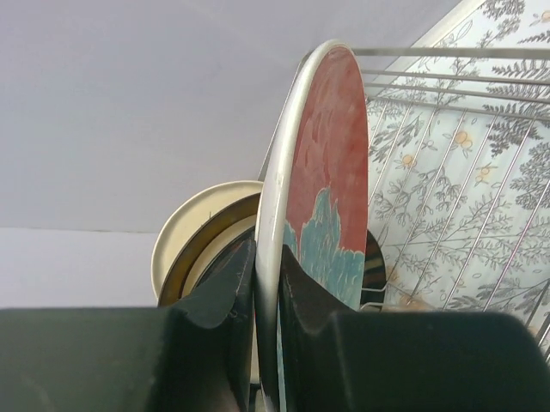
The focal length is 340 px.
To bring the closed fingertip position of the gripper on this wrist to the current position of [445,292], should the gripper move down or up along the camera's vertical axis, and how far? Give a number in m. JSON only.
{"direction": "down", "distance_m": 0.067}

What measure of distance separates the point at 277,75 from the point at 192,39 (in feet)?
0.354

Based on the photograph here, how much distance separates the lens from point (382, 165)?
1.327ft

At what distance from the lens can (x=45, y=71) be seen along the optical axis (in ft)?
0.970

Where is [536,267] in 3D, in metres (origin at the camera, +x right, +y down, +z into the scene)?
(0.237, 0.051, 0.293)

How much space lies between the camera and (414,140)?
380mm

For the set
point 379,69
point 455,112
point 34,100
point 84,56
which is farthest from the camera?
point 379,69

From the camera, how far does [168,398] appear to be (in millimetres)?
37

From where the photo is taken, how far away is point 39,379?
3.0cm

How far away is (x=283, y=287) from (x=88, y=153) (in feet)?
1.236

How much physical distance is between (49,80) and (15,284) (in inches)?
10.64

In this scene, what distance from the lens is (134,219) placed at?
21.50 inches

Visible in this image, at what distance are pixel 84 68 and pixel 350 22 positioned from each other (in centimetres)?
26.7

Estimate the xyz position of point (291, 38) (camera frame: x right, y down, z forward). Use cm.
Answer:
(2.4, -17.8, 34.8)

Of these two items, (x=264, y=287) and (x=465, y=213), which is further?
(x=465, y=213)

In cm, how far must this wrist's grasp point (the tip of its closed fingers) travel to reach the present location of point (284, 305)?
5.8

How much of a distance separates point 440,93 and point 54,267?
0.535 meters

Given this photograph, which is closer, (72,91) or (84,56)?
(84,56)

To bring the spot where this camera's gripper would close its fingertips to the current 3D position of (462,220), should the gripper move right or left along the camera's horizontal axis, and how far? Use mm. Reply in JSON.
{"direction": "right", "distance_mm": 198}

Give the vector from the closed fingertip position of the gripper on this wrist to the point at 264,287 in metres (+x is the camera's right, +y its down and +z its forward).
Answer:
(0.000, 0.007, -0.040)

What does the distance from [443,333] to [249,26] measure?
34.8cm

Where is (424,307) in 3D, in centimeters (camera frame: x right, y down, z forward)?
(16.6, 10.5, 35.5)

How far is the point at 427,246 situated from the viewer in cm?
35.9

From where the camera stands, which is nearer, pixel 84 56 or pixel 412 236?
pixel 84 56

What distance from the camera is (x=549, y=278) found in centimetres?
28.7

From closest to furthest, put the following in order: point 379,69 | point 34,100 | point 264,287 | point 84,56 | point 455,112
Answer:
point 264,287
point 84,56
point 34,100
point 455,112
point 379,69

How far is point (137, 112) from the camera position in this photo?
1.206 feet
